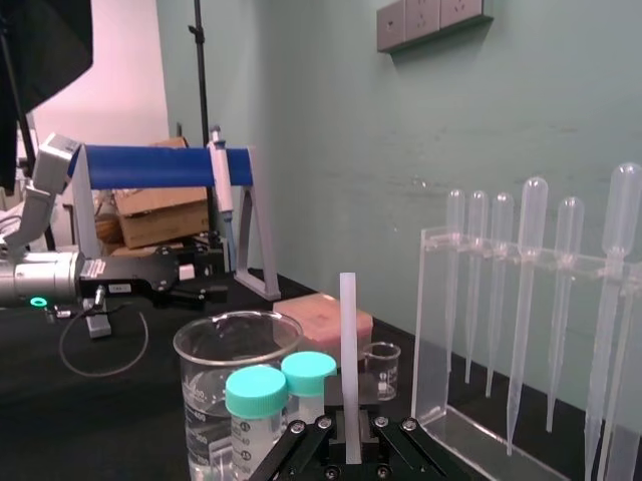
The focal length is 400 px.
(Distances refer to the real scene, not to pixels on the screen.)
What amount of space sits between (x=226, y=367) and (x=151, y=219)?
172.9 centimetres

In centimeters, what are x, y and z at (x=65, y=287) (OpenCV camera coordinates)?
(-25.5, 4.0, 38.6)

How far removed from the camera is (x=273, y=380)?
0.22m

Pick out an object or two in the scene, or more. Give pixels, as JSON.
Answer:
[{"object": "stirring rod", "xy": [348, 340]}]

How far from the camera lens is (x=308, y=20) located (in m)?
1.11

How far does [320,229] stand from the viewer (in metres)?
1.18

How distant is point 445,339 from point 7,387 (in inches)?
18.34

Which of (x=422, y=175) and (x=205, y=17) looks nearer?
(x=422, y=175)

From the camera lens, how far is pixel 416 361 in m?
0.34

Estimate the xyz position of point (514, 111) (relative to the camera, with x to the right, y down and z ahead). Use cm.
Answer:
(31.8, -22.8, 66.0)

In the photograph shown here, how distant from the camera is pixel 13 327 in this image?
0.59 meters

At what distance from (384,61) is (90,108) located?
202.2 centimetres

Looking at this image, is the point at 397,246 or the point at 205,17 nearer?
the point at 397,246

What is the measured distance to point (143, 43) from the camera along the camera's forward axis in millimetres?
2342

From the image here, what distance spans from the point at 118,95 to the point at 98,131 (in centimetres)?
24.6

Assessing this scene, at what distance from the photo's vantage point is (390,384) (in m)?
0.40

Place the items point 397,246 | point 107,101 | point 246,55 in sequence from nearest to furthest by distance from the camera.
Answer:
point 397,246 → point 246,55 → point 107,101

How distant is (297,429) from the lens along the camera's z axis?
0.14m
